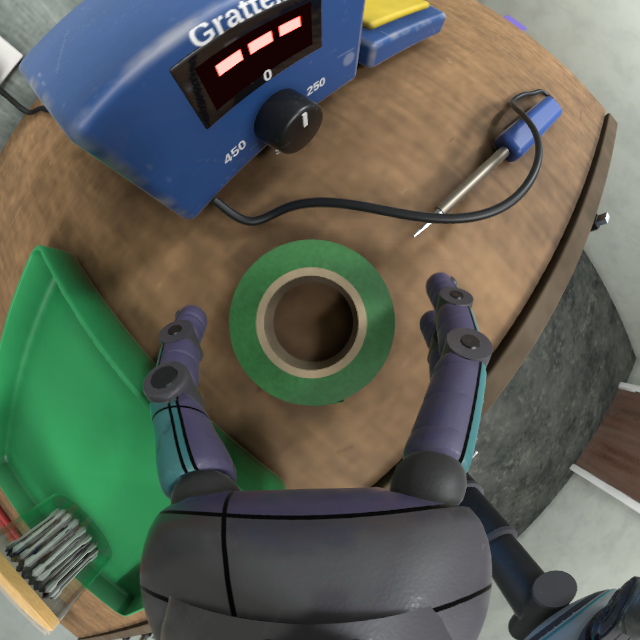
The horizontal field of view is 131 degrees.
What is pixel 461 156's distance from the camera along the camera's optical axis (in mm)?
118

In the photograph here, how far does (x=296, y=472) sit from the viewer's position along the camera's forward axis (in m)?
0.12

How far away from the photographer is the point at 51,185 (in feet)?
0.40

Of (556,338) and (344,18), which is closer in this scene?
(344,18)

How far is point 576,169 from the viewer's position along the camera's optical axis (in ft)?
0.38

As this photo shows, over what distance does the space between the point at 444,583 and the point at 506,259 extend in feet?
0.47

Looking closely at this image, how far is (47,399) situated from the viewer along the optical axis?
12.1 centimetres

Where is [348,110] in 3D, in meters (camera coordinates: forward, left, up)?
(0.119, -0.015, 0.111)

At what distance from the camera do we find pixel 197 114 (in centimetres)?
6.3

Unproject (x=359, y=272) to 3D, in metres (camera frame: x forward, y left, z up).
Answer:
(0.101, -0.014, 0.017)

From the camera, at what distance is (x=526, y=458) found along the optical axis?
1409 millimetres

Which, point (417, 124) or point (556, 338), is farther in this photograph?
point (556, 338)

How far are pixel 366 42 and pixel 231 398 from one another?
0.620ft

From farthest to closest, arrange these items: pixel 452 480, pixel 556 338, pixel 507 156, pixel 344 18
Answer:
pixel 556 338
pixel 507 156
pixel 344 18
pixel 452 480

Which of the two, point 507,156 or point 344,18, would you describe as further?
point 507,156

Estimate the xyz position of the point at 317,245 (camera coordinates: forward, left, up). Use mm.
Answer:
(101, 1, 28)

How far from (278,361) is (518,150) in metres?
0.16

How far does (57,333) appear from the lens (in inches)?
4.72

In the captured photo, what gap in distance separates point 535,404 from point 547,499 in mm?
1008

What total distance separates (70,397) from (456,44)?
0.36 metres

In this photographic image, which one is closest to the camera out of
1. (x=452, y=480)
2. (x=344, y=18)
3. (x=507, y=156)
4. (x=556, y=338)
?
(x=452, y=480)

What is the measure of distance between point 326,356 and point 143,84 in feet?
0.38

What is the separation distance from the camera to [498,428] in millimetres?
1411
